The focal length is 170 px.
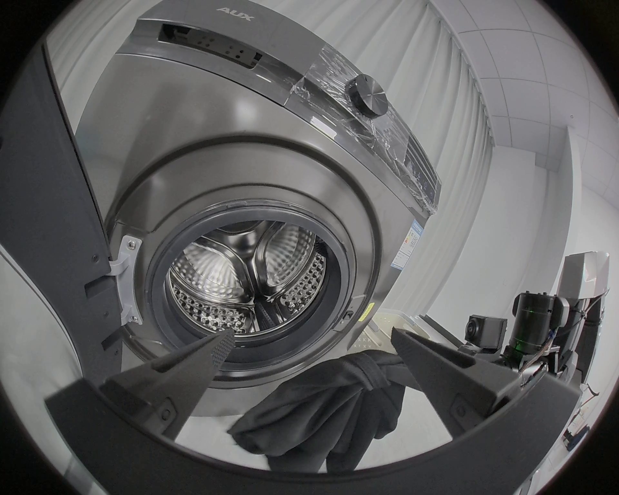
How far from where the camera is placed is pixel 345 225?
0.898ft

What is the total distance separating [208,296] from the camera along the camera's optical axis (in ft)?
1.589

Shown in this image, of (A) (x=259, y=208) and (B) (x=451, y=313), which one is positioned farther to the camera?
(B) (x=451, y=313)

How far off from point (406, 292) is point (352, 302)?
4.402ft

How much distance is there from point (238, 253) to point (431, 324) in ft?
7.759

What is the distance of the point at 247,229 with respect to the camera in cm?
49.2

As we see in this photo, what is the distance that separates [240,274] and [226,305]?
0.129m

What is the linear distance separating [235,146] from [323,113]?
113 millimetres

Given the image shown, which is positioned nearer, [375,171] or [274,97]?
[274,97]

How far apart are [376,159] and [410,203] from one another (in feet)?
0.475

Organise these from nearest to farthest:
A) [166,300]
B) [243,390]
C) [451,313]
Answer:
1. [166,300]
2. [243,390]
3. [451,313]

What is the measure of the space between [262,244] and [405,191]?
1.399 ft

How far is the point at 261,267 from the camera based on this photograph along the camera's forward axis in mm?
568

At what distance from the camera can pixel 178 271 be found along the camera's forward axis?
16.54 inches

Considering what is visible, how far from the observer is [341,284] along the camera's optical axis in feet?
1.050

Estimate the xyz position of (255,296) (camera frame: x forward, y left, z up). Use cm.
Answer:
(61.1, 20.0, -18.5)

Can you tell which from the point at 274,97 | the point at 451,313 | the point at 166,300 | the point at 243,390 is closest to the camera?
the point at 274,97

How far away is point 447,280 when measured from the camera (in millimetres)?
1752

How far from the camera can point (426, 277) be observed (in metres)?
1.450

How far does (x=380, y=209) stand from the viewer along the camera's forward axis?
28.2 centimetres

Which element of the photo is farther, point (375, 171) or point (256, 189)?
point (375, 171)

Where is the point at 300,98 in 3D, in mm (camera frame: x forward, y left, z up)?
(155, 9, 173)

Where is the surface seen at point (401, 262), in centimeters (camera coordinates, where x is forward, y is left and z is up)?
(39.2, -23.6, -3.9)
